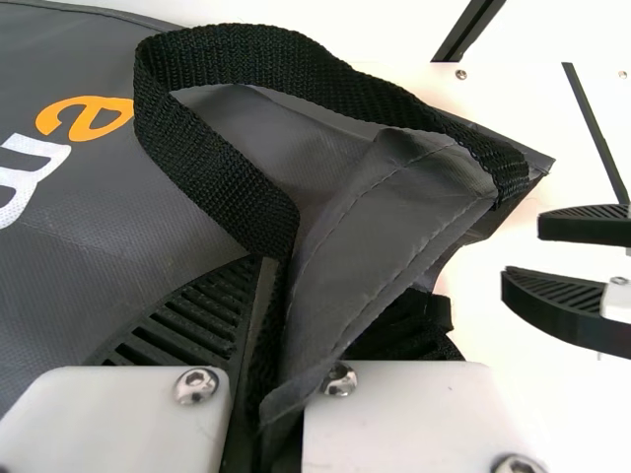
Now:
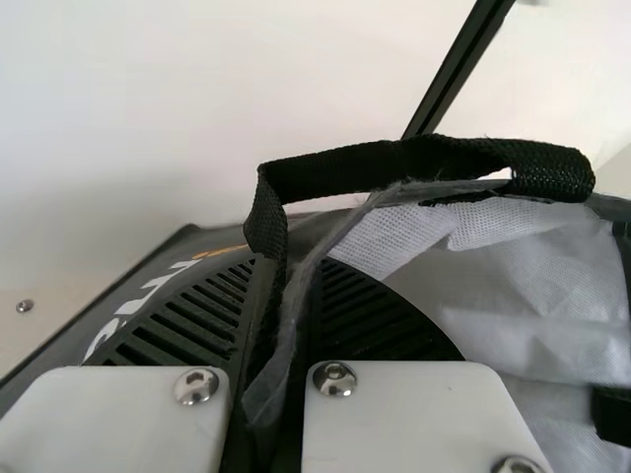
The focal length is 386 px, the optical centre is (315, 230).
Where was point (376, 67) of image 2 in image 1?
out of view
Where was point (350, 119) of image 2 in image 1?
out of view
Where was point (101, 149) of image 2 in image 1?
out of view
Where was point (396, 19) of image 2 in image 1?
out of view
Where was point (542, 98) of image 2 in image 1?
out of view
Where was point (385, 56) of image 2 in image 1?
out of view
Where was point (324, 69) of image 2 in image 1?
out of view
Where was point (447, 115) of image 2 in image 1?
out of view
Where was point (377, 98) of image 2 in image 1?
out of view
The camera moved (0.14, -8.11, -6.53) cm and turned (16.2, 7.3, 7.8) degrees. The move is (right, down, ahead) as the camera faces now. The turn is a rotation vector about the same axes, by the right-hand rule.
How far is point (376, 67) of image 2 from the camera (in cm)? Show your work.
Same point in image 1: out of view, so can't triangulate
Depth by eye ≈ 34.5 cm
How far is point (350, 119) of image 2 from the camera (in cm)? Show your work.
Same point in image 1: out of view, so can't triangulate
Depth by eye ≈ 38.8 cm
